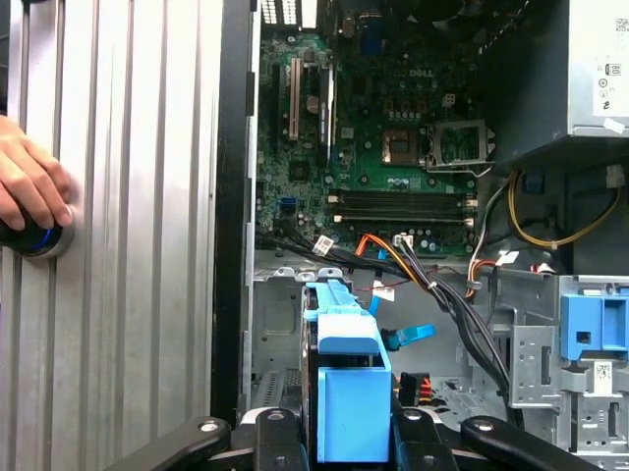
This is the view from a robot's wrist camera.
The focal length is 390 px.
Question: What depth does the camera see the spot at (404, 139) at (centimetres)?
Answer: 42.8 cm

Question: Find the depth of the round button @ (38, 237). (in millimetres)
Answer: 410 mm

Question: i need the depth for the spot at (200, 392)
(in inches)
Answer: 17.3 in

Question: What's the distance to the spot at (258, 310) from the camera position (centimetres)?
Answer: 43.8 cm

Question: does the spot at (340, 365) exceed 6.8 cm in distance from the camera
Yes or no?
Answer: yes

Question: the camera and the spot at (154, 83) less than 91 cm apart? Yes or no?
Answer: yes

